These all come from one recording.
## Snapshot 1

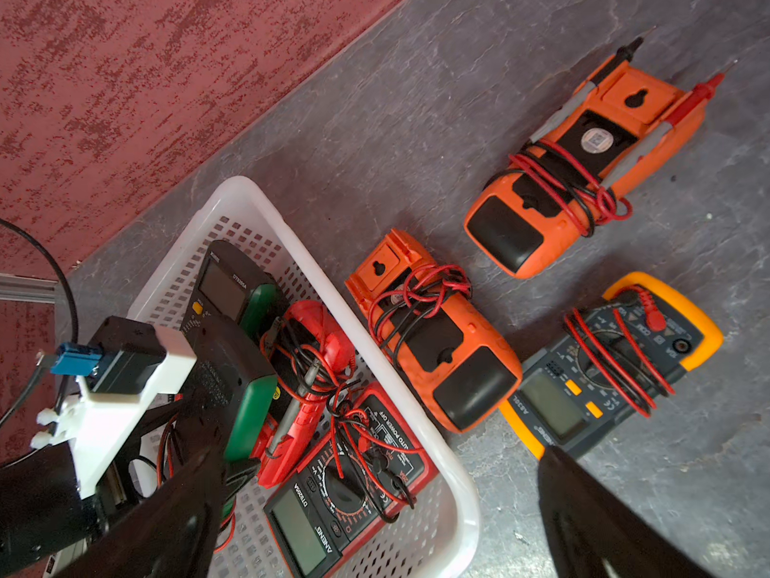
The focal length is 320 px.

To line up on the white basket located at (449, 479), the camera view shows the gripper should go down.
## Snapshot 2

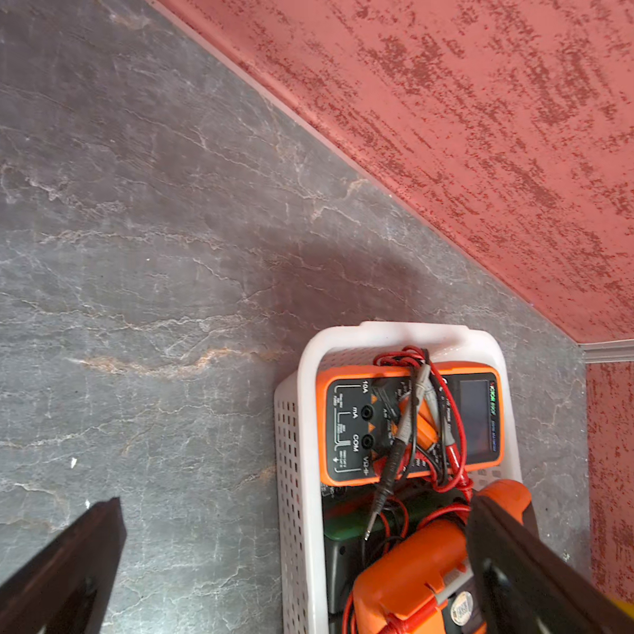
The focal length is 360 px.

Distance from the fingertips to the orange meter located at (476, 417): 249 millimetres.
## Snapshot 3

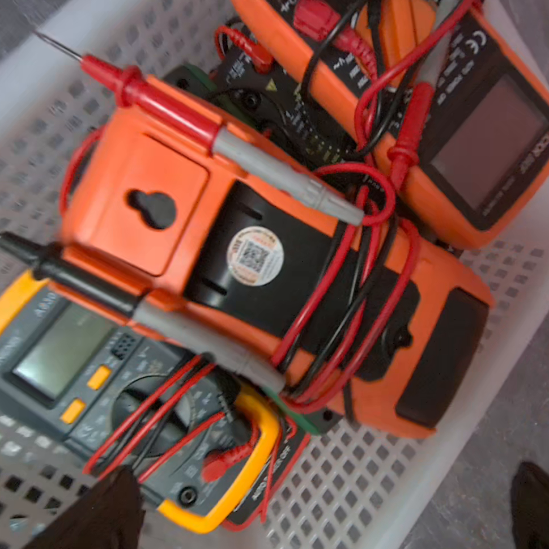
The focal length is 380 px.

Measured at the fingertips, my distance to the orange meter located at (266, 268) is 71 millimetres.
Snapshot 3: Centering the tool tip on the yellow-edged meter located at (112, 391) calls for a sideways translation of 97 millimetres left.
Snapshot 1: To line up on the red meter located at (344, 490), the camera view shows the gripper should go down.
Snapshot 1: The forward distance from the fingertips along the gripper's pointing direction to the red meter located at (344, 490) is 112 millimetres.
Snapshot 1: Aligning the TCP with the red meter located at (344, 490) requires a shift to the left.
